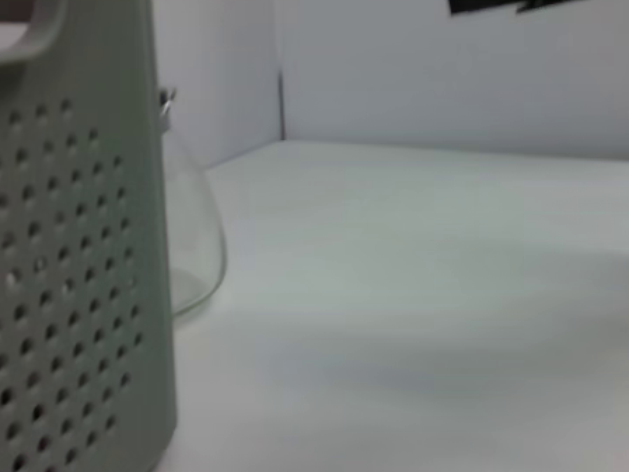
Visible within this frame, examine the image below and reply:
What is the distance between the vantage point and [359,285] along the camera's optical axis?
0.494 m

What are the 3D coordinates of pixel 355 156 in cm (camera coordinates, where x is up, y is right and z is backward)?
(7.7, 3.9, -81.8)

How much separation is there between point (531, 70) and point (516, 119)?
0.156 ft

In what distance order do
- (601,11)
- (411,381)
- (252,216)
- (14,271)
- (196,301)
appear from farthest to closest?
(601,11) → (252,216) → (196,301) → (411,381) → (14,271)

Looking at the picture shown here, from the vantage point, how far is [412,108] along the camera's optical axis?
84.8 cm

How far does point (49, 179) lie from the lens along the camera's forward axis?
0.239 metres

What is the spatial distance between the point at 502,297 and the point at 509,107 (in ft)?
1.276

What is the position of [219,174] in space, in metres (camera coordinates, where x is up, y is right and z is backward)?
(0.055, -0.085, -0.770)

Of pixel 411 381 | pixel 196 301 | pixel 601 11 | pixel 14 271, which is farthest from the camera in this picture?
pixel 601 11

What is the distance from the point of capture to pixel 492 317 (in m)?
0.442

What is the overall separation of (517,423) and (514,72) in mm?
526

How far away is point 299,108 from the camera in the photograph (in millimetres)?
895

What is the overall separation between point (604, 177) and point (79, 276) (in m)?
0.554

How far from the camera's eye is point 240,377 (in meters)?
0.390

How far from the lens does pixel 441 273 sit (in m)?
0.506

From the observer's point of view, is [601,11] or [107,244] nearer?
[107,244]

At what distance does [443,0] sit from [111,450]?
632 mm

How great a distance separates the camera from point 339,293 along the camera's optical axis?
1.585 ft

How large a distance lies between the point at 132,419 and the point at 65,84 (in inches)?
4.51

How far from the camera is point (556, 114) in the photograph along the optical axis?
79.8cm

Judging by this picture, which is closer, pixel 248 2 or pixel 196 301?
pixel 196 301

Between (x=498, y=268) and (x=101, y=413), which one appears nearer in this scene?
(x=101, y=413)

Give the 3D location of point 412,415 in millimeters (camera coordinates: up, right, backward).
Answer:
(-74, 40, -350)
